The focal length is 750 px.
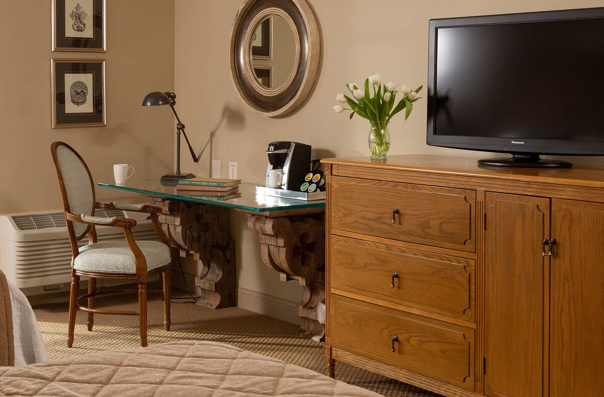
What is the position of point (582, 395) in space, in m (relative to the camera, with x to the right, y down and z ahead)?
(0.89, 0.63, 2.36)

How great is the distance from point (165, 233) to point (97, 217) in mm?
392

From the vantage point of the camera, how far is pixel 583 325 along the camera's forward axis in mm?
2350

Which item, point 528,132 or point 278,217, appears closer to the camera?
point 528,132

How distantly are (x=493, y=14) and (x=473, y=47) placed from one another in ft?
0.95

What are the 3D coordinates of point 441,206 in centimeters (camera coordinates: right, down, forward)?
(51, 3, 276)

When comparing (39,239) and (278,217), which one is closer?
(278,217)

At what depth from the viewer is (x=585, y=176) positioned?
2.40 meters

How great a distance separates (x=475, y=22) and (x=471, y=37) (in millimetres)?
61

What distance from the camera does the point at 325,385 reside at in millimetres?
1488

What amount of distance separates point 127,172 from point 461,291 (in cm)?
250

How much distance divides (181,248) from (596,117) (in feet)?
8.49

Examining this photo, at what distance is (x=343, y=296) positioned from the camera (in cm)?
318

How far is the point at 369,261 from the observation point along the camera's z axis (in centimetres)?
306

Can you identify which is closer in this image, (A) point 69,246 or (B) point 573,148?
(B) point 573,148

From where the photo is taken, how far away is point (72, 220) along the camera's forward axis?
386cm

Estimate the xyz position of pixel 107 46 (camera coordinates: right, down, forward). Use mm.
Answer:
(-1232, -967, 4833)

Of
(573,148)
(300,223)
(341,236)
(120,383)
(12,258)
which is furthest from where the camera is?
(12,258)

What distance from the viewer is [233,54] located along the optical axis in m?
4.49

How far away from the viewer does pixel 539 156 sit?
9.83 feet

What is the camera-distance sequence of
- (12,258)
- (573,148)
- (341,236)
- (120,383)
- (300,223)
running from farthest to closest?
(12,258), (300,223), (341,236), (573,148), (120,383)

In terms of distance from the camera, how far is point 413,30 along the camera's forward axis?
347 cm

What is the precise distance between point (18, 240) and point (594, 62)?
3281 mm
